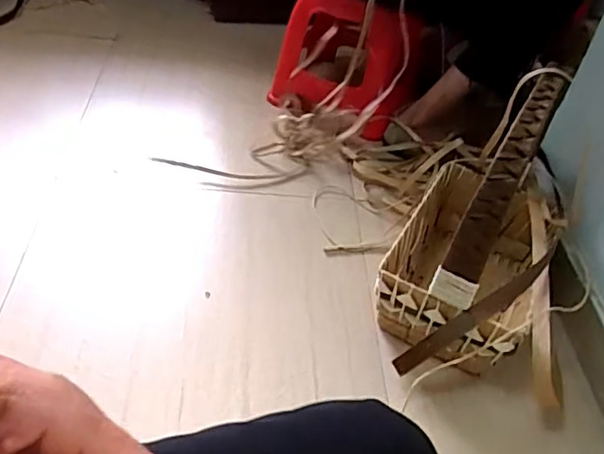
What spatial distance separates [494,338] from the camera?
81.5cm

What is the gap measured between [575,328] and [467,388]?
24.1 cm

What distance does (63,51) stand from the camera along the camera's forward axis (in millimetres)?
1716

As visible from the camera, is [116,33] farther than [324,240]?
Yes

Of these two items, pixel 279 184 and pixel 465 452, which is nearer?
pixel 465 452

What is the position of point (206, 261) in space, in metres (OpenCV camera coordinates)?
(-0.204, 0.073, 1.219)

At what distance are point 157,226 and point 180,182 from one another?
119 mm

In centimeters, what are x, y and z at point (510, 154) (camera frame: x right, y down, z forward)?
(24.9, -8.6, 68.1)

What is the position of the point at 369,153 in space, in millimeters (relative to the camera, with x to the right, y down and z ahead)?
(156, -170, 1328)

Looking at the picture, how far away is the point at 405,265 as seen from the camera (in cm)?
102.9

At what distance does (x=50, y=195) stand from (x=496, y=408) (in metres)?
1.156

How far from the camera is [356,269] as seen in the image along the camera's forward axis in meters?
1.097

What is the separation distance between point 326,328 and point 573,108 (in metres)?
0.658

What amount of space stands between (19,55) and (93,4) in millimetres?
289

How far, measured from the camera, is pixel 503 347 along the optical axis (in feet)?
2.728

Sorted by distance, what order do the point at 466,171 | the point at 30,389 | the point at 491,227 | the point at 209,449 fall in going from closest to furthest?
the point at 30,389 → the point at 209,449 → the point at 491,227 → the point at 466,171

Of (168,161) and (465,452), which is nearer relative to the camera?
(465,452)

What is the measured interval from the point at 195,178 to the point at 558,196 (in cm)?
70.5

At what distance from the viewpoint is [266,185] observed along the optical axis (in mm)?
1210

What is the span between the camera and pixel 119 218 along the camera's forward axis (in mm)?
1285

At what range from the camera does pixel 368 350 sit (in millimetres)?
1095

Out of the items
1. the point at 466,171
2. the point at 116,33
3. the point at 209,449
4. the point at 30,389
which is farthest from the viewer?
the point at 116,33

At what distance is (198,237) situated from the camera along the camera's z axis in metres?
1.216
